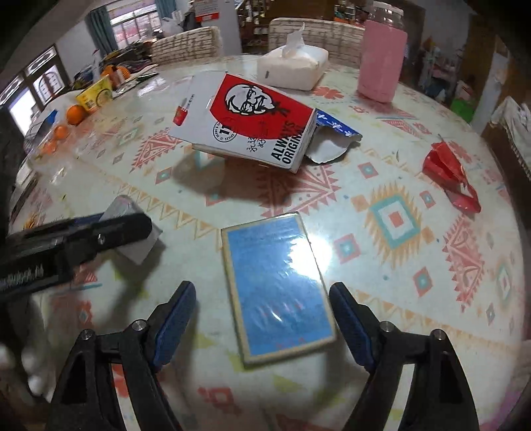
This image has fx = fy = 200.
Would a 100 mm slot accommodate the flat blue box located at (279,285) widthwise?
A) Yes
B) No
A
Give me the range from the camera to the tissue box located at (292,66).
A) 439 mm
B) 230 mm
B
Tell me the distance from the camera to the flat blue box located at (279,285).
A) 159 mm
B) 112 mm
B
